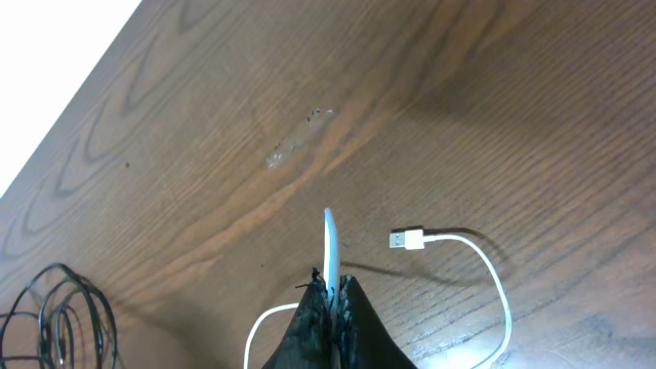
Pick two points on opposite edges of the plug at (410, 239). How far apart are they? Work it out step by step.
Actual size ≈ 2.5 cm
Endpoints: (390, 239), (422, 239)
Size in the image = 422 - 390 = 32 px
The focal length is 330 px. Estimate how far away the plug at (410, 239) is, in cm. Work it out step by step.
Depth = focal length · actual size / size in the image = 330 · 2.5 / 32 = 25.8 cm
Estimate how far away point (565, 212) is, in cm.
21.0
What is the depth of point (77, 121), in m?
0.485
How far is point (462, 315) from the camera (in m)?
0.234
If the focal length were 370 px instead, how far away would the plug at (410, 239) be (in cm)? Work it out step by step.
Depth = focal length · actual size / size in the image = 370 · 2.5 / 32 = 28.9 cm
